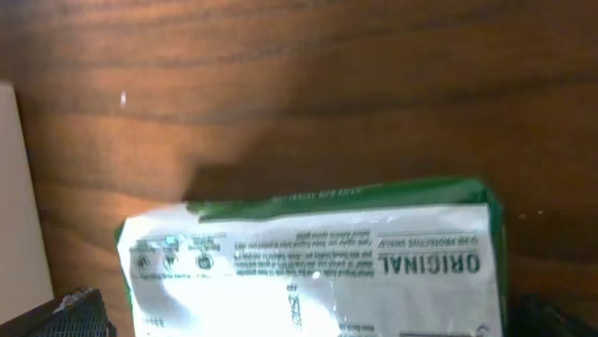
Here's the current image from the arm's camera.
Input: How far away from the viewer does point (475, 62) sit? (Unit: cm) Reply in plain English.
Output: In camera coordinates, point (475, 62) has a depth of 9.4 cm.
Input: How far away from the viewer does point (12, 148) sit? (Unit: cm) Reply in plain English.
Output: In camera coordinates, point (12, 148) has a depth of 14.6 cm.
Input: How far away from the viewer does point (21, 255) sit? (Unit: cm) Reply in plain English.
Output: In camera coordinates, point (21, 255) has a depth of 14.4 cm.
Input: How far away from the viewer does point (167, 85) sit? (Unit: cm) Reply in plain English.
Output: In camera coordinates, point (167, 85) has a depth of 12.7 cm.
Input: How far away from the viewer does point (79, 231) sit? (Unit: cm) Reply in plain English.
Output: In camera coordinates, point (79, 231) has a depth of 14.7 cm.
